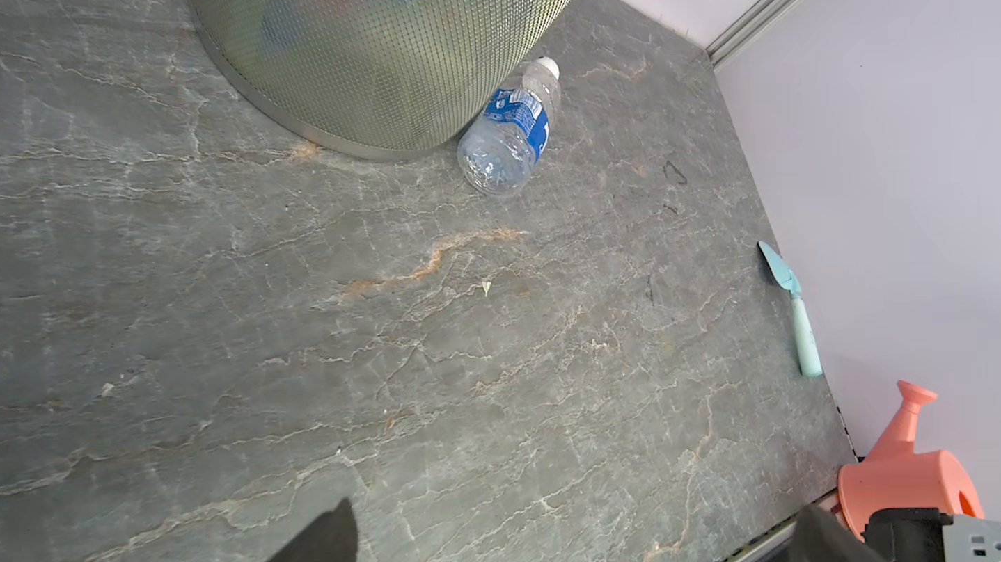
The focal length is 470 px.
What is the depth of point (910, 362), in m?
0.687
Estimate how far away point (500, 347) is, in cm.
37.4
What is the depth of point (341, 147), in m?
0.344
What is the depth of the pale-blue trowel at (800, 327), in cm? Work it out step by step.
Real size ≈ 18.9 cm
Opposite edges: (770, 246), (819, 376)
Apparent size = √((819 − 770)² + (376 − 246)²) = 139 px
Distance = focal length × real size / apparent size = 470 × 18.9 / 139 = 63.9 cm
